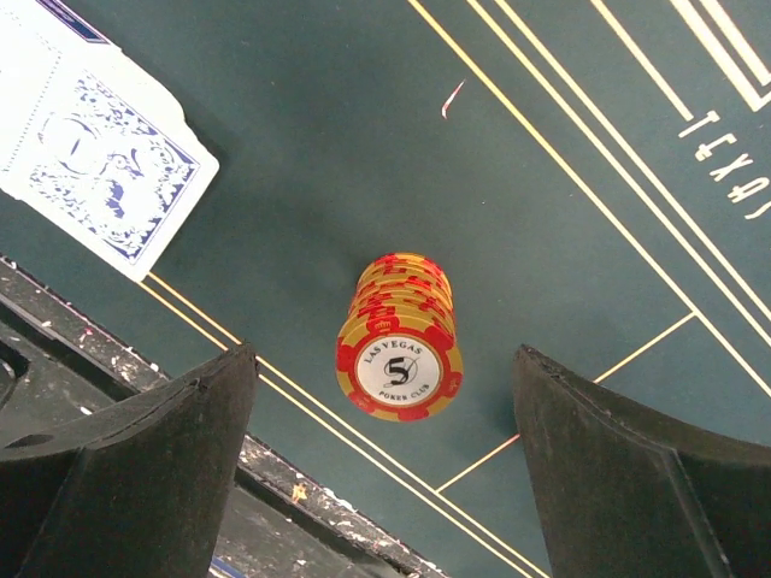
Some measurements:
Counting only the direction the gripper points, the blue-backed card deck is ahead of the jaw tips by 6.4 cm.
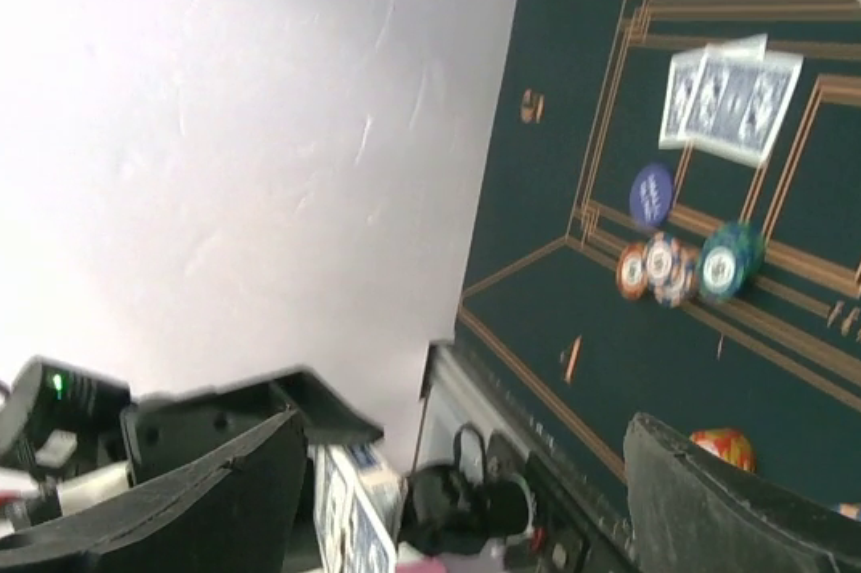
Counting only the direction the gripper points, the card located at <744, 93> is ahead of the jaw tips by 31.8 cm.
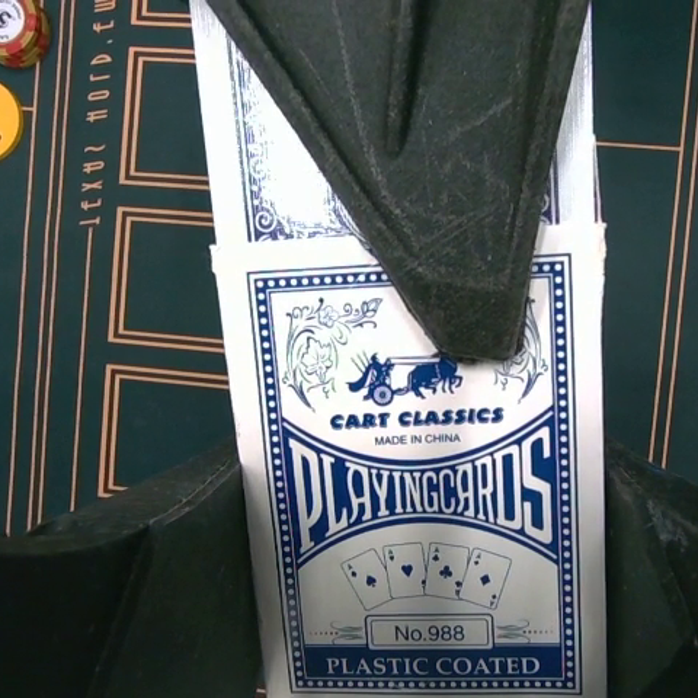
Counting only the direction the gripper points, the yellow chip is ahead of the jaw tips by 22.5 cm.
